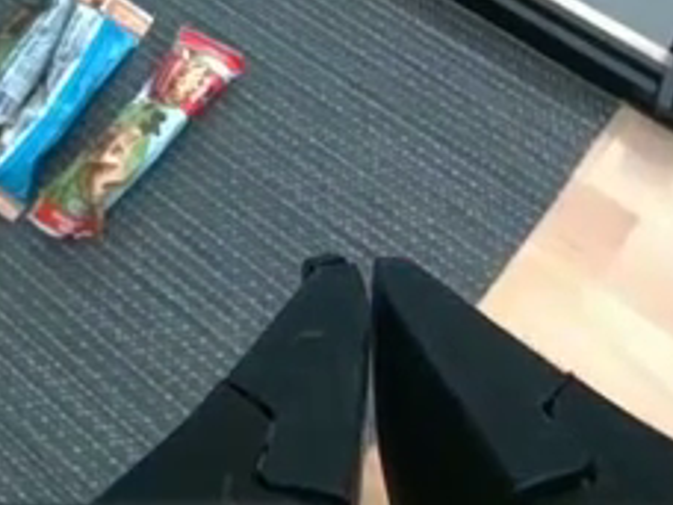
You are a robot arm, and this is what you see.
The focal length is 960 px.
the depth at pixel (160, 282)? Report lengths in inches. The depth is 18.1 in.
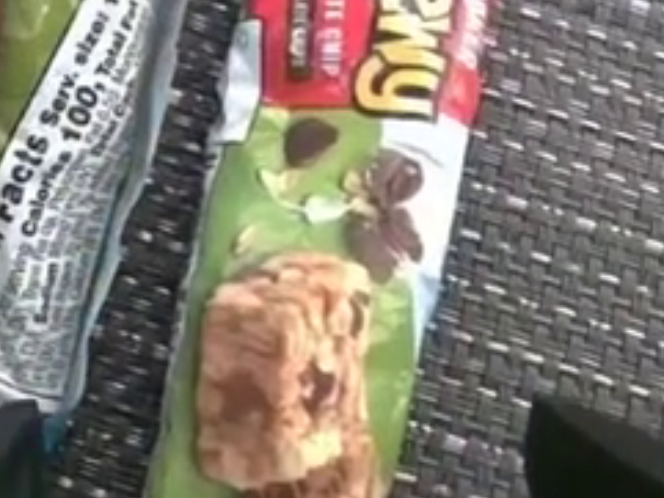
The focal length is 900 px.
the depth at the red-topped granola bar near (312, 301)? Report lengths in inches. The depth is 4.2 in.
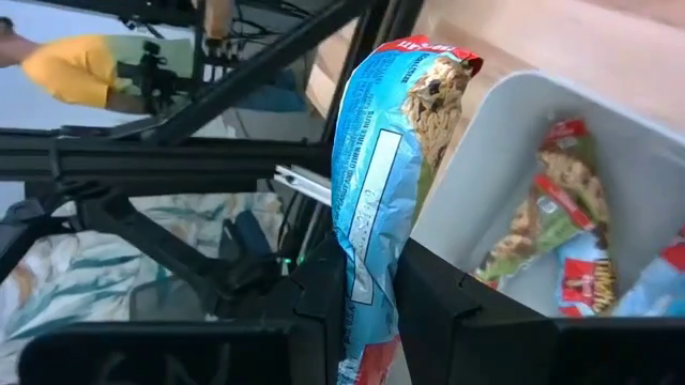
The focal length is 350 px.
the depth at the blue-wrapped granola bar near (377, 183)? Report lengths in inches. The depth is 3.3 in.
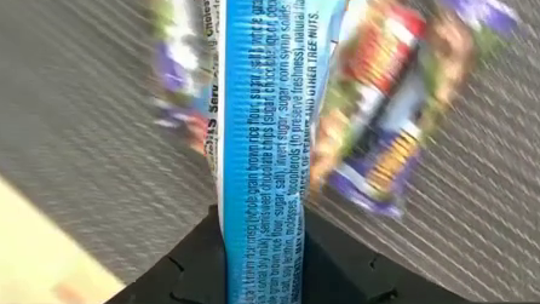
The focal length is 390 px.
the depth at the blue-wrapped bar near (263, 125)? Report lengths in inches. The depth is 2.8 in.
